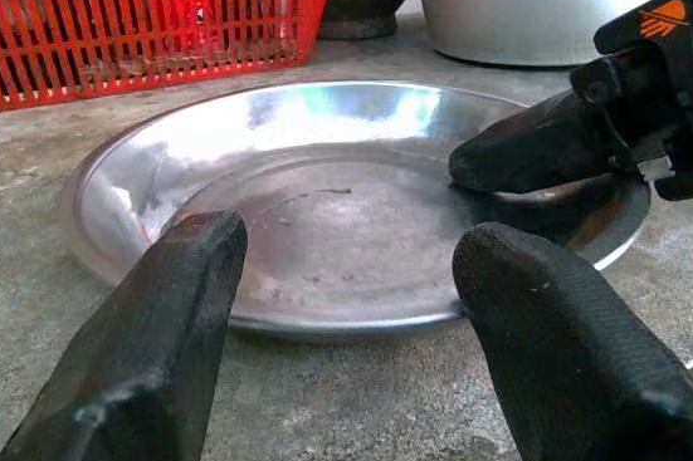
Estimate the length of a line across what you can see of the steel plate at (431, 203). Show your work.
Physical size ~ 17.9 cm
Endpoints: (66, 222), (648, 193)
Apparent size = sqrt((648 - 66)**2 + (222 - 193)**2) = 583 px
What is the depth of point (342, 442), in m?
0.111
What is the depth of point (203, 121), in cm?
23.6
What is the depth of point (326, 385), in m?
0.125
